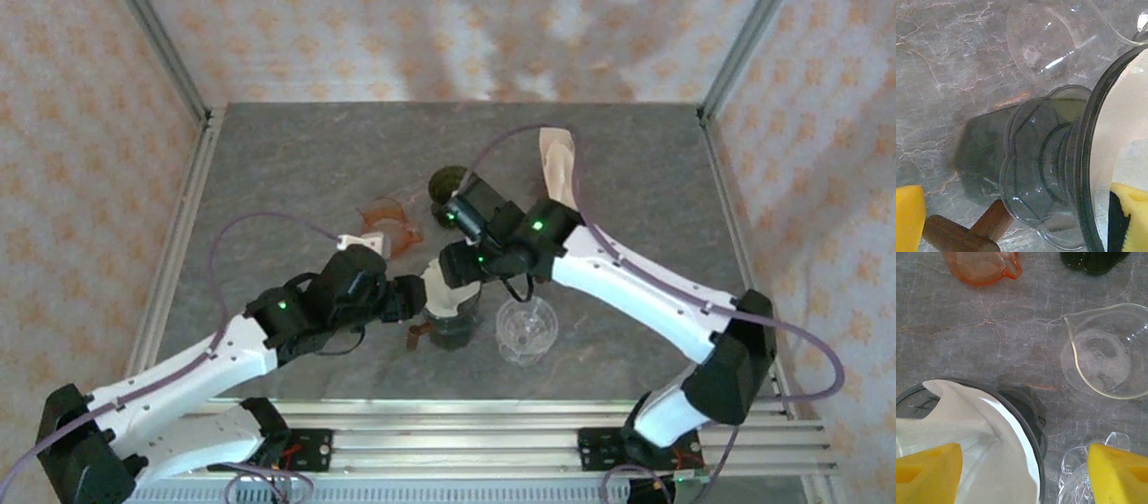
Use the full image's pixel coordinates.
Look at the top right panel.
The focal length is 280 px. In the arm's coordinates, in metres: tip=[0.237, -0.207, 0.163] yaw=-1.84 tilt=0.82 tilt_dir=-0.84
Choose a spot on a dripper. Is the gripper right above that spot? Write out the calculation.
Dripper: at (1032, 172)
Where the gripper would land: (917, 175)
Error right in the image ≈ 0.045 m
Error up in the image ≈ 0.004 m
Image right, in the arm's axes = (cos(yaw), sin(yaw)) = (cos(-1.84), sin(-1.84)) = (-0.266, -0.964)
Image up, in the arm's axes = (-sin(yaw), cos(yaw)) = (0.964, -0.266)
Move = error right * image right + error up * image up = 0.045 * (-0.266, -0.964) + 0.004 * (0.964, -0.266) = (-0.008, -0.044) m
Goal = tip + move = (0.237, -0.207) + (-0.008, -0.044) = (0.229, -0.251) m
Length of the move = sqrt((-0.008)^2 + (-0.044)^2) = 0.045 m
Lined up (within 0.02 m)? 0.045 >= 0.02, so no
